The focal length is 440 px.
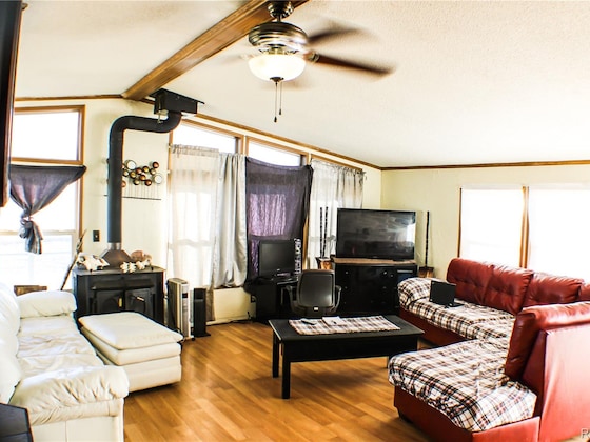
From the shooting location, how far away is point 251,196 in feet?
18.7

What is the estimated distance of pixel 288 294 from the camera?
18.5 feet

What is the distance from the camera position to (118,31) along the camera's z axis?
2893 millimetres

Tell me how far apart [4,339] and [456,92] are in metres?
3.63

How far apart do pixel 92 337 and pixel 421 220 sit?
4.64 metres

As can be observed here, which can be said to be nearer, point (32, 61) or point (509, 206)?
point (32, 61)

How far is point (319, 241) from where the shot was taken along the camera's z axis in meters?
6.43

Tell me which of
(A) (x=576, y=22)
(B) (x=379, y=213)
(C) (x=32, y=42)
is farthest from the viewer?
(B) (x=379, y=213)

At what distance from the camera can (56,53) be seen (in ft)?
10.5

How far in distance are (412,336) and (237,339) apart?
82.9 inches

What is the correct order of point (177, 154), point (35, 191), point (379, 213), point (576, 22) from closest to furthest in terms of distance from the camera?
point (576, 22) → point (35, 191) → point (177, 154) → point (379, 213)

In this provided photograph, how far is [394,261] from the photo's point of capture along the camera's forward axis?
616 centimetres

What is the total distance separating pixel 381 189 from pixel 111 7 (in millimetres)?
5331

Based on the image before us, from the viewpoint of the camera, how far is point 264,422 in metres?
3.05

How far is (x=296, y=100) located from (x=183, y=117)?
160 cm

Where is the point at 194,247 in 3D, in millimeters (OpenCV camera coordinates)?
(-1217, 326, 5333)

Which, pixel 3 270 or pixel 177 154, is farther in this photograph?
pixel 177 154

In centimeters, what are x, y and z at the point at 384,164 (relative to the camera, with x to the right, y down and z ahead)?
(141, -89, 683)

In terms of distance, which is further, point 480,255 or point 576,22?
point 480,255

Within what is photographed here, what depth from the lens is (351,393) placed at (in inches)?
140

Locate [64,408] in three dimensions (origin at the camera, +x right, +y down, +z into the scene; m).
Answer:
(-1.22, 1.00, 2.37)

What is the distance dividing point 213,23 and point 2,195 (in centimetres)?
194

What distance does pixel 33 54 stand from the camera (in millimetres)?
3185
